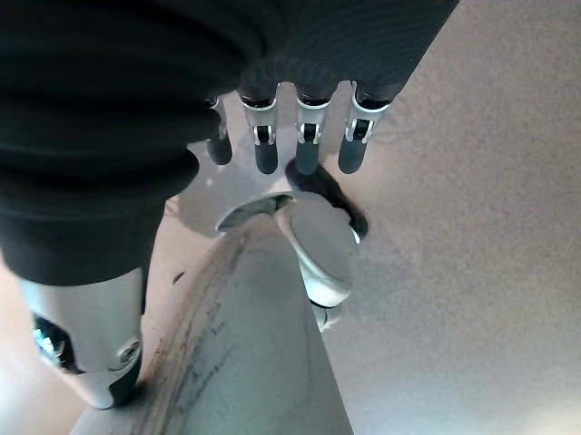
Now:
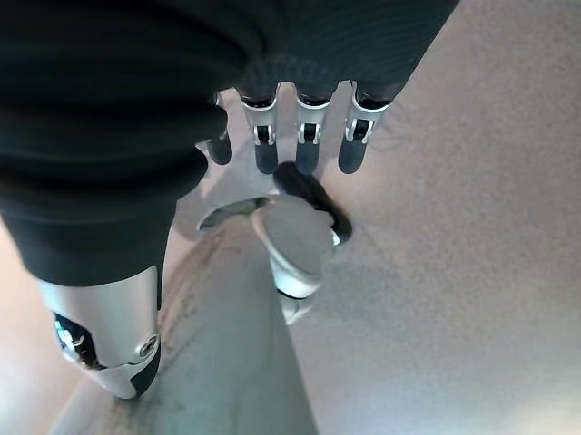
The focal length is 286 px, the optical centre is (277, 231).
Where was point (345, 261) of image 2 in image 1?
[360, 260]
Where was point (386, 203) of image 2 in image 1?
[404, 200]
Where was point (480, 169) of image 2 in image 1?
[505, 164]
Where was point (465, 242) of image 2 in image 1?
[487, 241]
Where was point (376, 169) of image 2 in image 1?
[394, 165]
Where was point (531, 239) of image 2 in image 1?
[557, 238]
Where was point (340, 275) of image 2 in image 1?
[355, 274]
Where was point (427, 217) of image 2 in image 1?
[447, 215]
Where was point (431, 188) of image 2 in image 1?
[452, 185]
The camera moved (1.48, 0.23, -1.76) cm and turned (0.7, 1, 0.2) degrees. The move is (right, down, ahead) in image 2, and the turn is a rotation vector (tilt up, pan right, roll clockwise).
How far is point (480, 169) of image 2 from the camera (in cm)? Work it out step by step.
Same point in image 1: (505, 164)
Lens distortion: small
Without the rotation = (505, 164) rotated by (-0.7, -1, -0.2) degrees = (496, 168)
Parallax in x = 496 − 480 = 16 px
Pixels from centre = 496 − 277 = 219 px
Depth = (focal length × move right − pixels from centre × move ahead) ÷ parallax = (286 × 1.48 − 219 × (-1.76)) ÷ 16 = (423.28 − (-385.44)) ÷ 16 = 808.72 ÷ 16 = 50.5 cm
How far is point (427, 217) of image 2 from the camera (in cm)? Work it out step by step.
Same point in image 1: (447, 215)
Lens distortion: small
Without the rotation = (447, 215) rotated by (-0.7, -1, -0.2) degrees = (440, 218)
Parallax in x = 440 − 427 = 13 px
Pixels from centre = 440 − 277 = 163 px
Depth = (focal length × move right − pixels from centre × move ahead) ÷ parallax = (286 × 1.48 − 163 × (-1.76)) ÷ 13 = (423.28 − (-286.88)) ÷ 13 = 710.16 ÷ 13 = 54.6 cm
